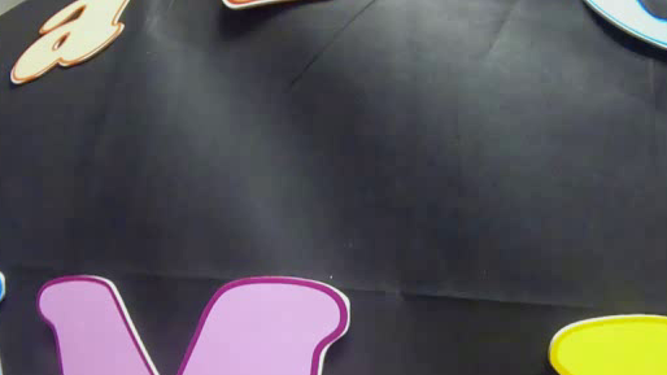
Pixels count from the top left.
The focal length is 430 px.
**what is distance of the spot at pixel column 336, row 56 to the camera**
38.9 cm.

**Which would the camera see as farther away: the spot at pixel column 610, row 251 or the spot at pixel column 602, row 48?**
The spot at pixel column 602, row 48.

**Give the 3D distance separating the spot at pixel column 184, row 11 and the spot at pixel column 336, row 56.**
24.2 cm.

**Which one is less deep in the scene, the spot at pixel column 397, row 312 or the spot at pixel column 184, row 11?**
The spot at pixel column 397, row 312.

**Depth to the spot at pixel column 236, row 218, please.**
35.1 cm.

**How far does the camera sit from the spot at pixel column 522, row 309?**
27.6 cm.

